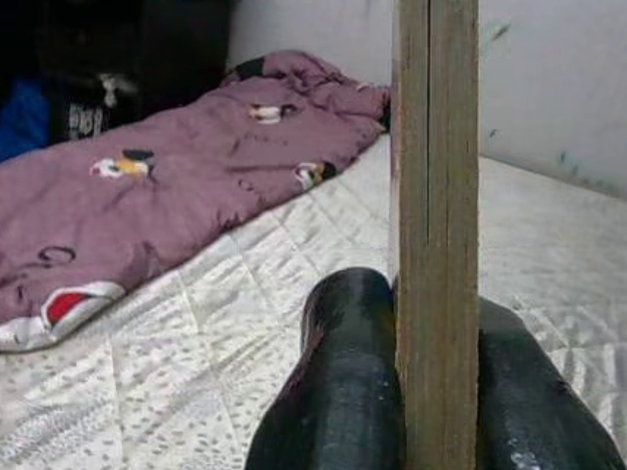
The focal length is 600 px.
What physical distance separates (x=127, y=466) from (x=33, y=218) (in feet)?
1.540

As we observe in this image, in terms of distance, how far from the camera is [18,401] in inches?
23.34

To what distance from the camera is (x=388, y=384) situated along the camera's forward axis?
0.208 ft

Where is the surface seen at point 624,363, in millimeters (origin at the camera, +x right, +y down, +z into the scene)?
(432, 178, 782)

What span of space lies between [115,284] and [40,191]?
30.1 centimetres

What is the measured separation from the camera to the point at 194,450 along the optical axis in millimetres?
560

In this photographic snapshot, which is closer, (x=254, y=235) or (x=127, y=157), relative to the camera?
(x=254, y=235)

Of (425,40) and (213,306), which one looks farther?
(213,306)

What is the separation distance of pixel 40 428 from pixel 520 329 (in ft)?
1.922

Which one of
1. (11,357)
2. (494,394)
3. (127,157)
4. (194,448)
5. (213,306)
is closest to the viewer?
(494,394)

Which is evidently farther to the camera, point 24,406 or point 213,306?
point 213,306

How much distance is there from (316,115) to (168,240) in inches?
28.58

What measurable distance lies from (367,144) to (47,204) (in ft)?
2.473

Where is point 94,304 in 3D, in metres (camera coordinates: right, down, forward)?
(-0.251, 0.082, 0.717)

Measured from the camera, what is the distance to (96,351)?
671 millimetres

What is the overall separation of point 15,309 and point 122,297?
12.6 centimetres

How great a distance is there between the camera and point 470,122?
66 mm

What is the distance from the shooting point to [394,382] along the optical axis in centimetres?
6.4

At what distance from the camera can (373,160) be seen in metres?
1.387

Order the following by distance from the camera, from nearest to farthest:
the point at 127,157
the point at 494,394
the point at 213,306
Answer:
1. the point at 494,394
2. the point at 213,306
3. the point at 127,157

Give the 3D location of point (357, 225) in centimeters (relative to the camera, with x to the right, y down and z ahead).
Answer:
(7.9, -1.6, 105.6)

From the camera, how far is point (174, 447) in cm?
56.1

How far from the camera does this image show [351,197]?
3.826 feet
